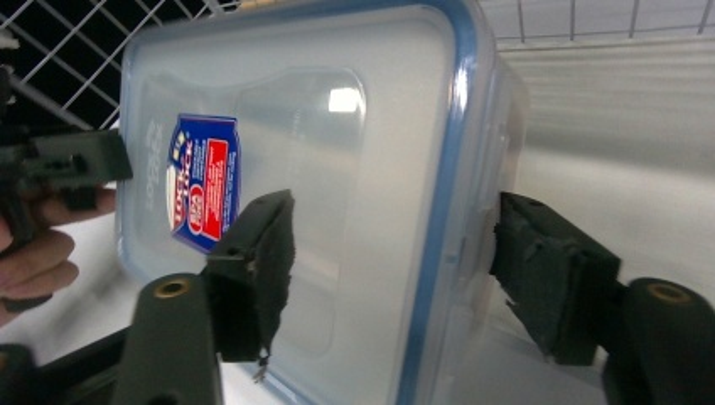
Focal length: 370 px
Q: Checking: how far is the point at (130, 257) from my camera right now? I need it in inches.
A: 8.2 in
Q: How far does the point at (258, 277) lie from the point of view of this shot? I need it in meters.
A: 0.071 m
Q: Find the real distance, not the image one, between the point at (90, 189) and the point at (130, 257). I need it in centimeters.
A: 5.9 cm
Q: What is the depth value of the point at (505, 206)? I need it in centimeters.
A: 9.3 cm
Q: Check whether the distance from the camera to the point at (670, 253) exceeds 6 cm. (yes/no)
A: yes
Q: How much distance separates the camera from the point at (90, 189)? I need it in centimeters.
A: 22.9 cm
